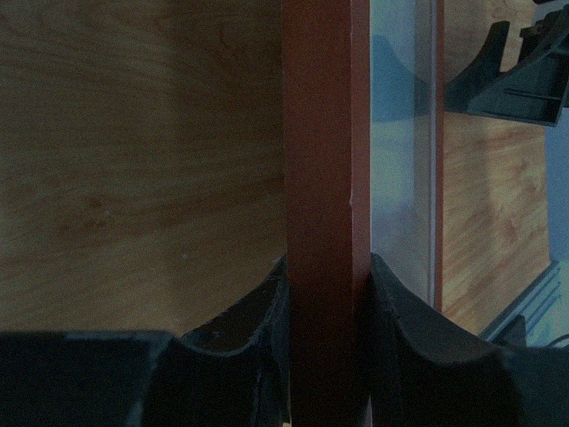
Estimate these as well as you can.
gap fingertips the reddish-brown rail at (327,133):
6 centimeters
